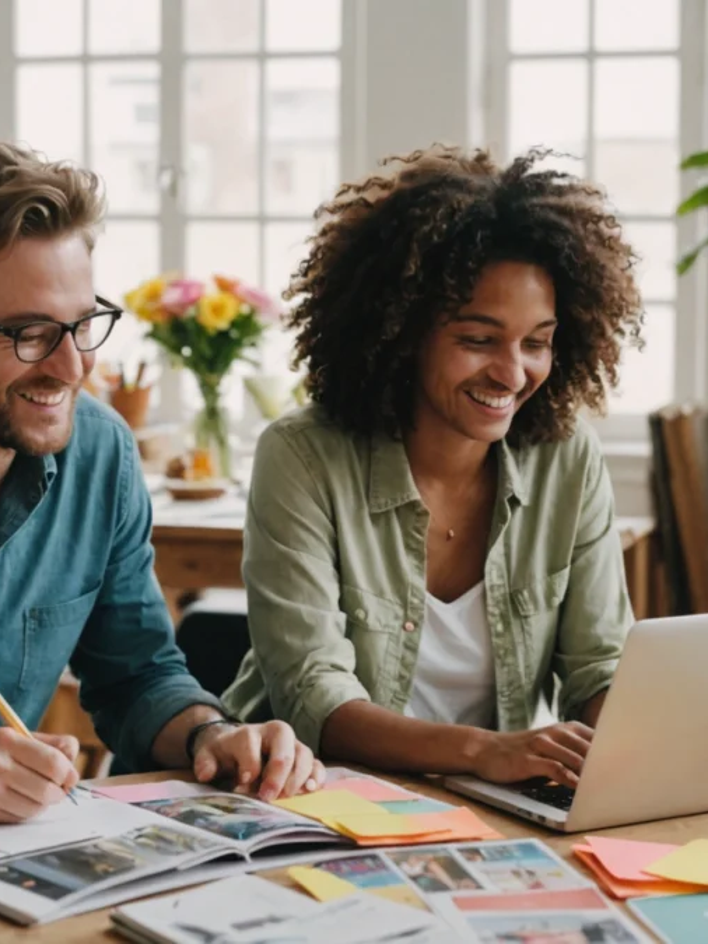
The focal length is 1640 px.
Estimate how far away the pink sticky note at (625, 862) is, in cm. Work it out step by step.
Endpoints: (586, 839), (676, 848)
Physical size ≈ 7.5 cm
Size in pixels = √((676 − 586)² + (848 − 839)²) = 90 px
Depth = focal length × physical size ÷ size in pixels = 1640 × 7.5 ÷ 90 = 136.7 cm
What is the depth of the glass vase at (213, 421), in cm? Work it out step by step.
Endpoints: (208, 375), (220, 477)
Physical size ≈ 24.1 cm
Size in pixels = √((220 − 208)² + (477 − 375)²) = 103 px
Depth = focal length × physical size ÷ size in pixels = 1640 × 24.1 ÷ 103 = 383.7 cm
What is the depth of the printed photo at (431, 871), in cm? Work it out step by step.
Endpoints: (390, 857), (483, 888)
Physical size ≈ 7.8 cm
Size in pixels = √((483 − 390)² + (888 − 857)²) = 98 px
Depth = focal length × physical size ÷ size in pixels = 1640 × 7.8 ÷ 98 = 130.5 cm
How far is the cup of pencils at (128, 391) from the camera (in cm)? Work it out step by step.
Endpoints: (139, 361), (134, 429)
Physical size ≈ 16.5 cm
Size in pixels = √((139 − 134)² + (429 − 361)²) = 68 px
Depth = focal length × physical size ÷ size in pixels = 1640 × 16.5 ÷ 68 = 397.9 cm
